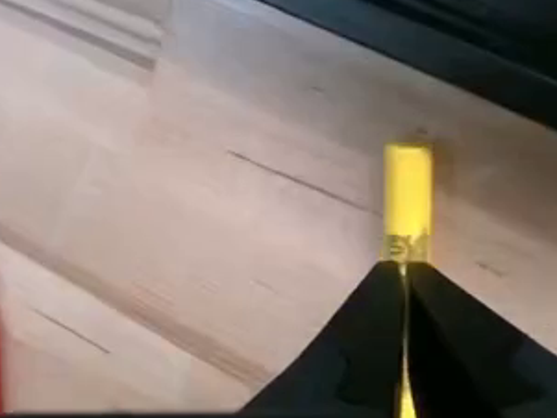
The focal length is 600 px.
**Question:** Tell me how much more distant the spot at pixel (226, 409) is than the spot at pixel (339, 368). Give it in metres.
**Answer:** 0.106

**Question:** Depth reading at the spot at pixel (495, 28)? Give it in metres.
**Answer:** 0.105

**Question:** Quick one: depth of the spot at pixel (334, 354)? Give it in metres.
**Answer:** 0.070

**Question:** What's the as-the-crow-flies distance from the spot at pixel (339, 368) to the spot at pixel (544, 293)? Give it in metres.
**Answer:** 0.070

